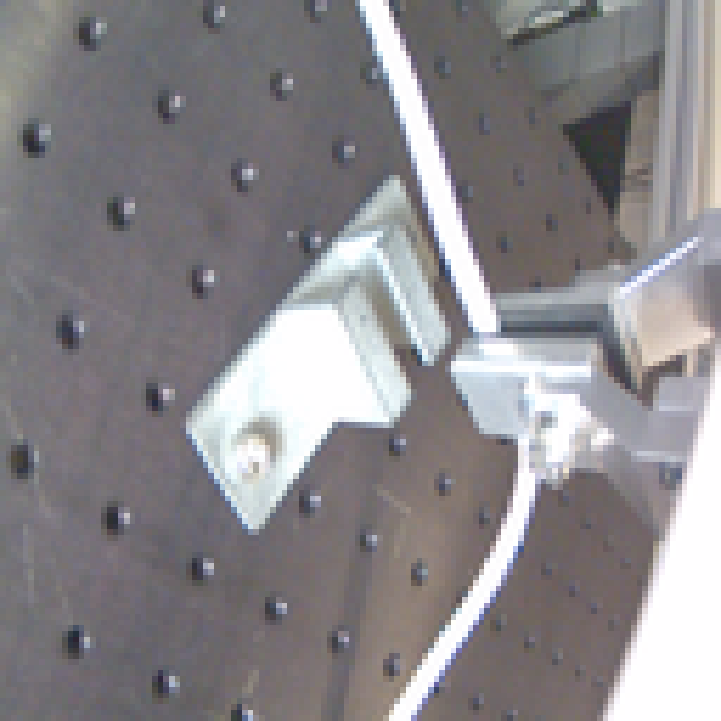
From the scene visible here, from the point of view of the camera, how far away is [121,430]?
131 mm

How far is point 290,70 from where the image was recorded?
161mm

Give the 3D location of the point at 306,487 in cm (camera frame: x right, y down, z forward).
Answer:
(-1.3, 2.7, 16.3)

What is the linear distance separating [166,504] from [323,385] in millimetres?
48

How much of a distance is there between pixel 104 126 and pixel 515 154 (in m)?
0.158

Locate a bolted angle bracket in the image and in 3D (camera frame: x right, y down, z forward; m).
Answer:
(312, 352), at (-0.011, -0.001, 0.154)

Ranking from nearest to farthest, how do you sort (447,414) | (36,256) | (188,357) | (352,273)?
(36,256) → (188,357) → (352,273) → (447,414)

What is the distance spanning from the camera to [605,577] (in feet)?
0.887

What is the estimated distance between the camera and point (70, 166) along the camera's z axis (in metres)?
0.124

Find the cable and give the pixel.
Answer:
[464, 267]

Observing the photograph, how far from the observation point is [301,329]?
0.151 meters

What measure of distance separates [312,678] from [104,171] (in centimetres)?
11.8

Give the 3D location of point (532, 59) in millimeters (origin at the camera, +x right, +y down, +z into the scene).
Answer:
(247, -314, 762)

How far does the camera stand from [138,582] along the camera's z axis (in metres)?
0.133

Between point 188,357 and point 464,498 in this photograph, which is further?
point 464,498

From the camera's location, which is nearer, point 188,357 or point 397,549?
point 188,357

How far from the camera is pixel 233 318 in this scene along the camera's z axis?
15.0cm

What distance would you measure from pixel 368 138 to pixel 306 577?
0.101 meters

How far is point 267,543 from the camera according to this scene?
15.5cm
